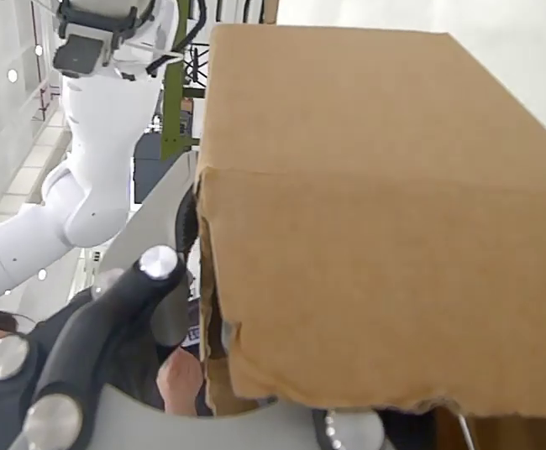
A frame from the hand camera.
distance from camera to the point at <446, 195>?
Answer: roughly 0.079 m
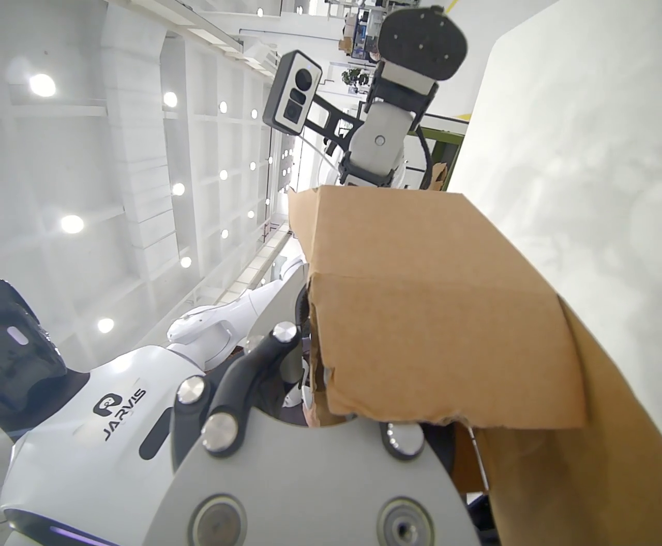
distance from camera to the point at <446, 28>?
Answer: roughly 0.136 m
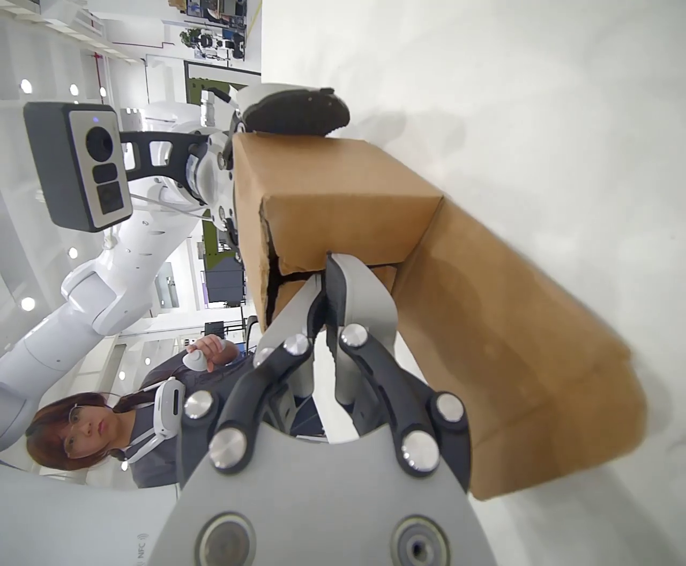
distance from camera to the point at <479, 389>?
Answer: roughly 0.097 m
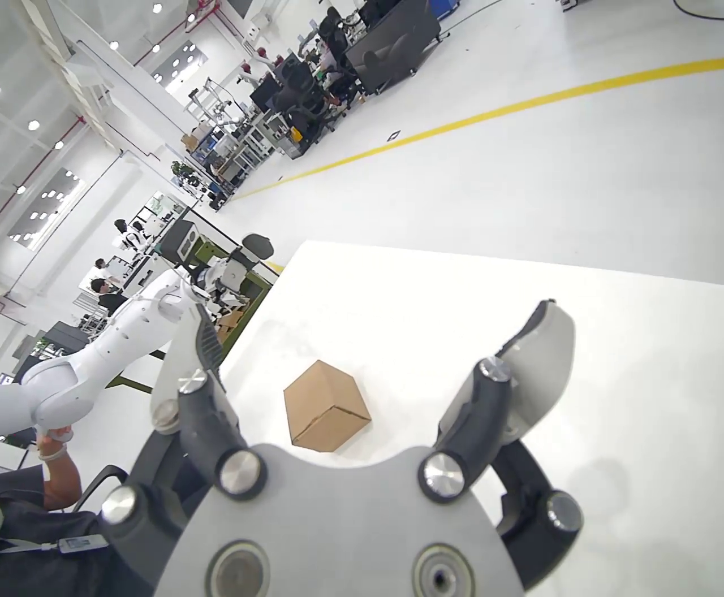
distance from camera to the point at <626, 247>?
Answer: roughly 0.779 m
